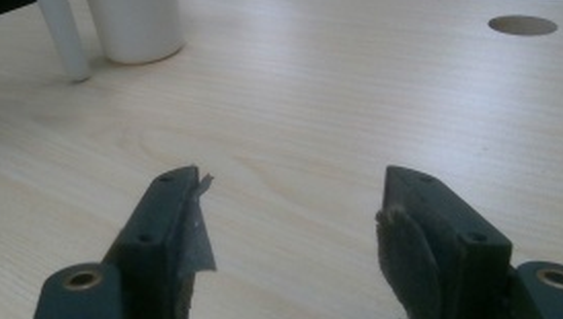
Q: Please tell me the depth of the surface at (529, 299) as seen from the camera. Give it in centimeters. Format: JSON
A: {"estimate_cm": 6.4}
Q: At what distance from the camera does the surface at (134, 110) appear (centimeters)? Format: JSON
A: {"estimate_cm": 29.5}
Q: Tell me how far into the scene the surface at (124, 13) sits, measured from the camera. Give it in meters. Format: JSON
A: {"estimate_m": 0.330}
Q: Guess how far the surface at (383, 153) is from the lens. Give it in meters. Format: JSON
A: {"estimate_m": 0.237}
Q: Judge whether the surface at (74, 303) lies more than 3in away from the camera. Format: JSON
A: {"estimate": false}
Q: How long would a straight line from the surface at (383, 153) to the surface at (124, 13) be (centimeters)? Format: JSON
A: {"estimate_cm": 22.2}
